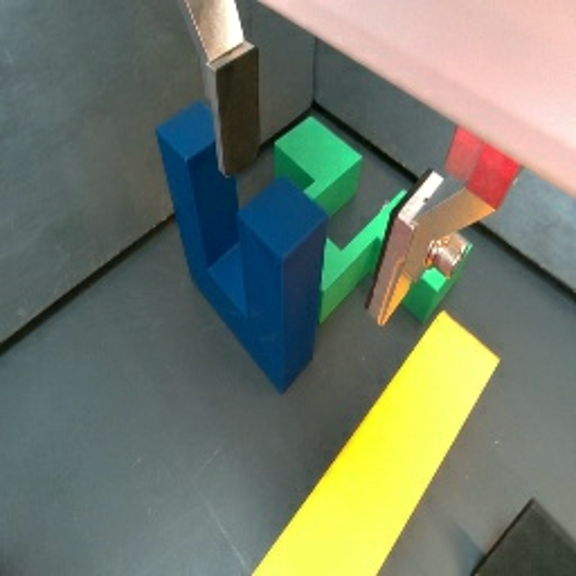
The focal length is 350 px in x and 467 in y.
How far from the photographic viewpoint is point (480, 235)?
29.0 centimetres

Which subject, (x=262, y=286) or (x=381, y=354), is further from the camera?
(x=381, y=354)

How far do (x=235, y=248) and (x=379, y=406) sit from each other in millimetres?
118

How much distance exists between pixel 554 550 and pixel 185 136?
0.756 ft

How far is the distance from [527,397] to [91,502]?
10.66 inches

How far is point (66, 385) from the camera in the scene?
0.752 ft

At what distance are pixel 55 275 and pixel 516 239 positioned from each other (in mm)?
345

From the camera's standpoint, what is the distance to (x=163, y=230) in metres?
0.293

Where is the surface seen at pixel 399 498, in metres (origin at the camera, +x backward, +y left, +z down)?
(-0.163, -0.055, 0.073)

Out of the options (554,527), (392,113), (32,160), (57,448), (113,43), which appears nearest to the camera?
(554,527)

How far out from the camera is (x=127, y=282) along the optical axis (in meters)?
0.268

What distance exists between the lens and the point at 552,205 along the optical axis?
261 mm

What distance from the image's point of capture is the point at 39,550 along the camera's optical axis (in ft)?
0.611

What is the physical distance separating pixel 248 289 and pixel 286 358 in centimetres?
3.9

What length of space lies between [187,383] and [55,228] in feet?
0.419

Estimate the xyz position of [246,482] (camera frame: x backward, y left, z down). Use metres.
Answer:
(-0.202, 0.020, 0.083)

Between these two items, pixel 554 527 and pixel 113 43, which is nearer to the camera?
pixel 554 527

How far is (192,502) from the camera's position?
0.197 metres

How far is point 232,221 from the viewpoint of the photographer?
0.744 feet

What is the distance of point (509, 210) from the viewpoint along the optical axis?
0.275 metres

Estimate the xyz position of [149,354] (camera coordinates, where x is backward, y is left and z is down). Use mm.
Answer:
(-240, 90, 33)

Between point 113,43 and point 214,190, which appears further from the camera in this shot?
point 113,43

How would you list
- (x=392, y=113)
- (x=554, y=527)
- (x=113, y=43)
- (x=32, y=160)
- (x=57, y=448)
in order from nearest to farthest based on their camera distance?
(x=554, y=527) < (x=57, y=448) < (x=32, y=160) < (x=113, y=43) < (x=392, y=113)
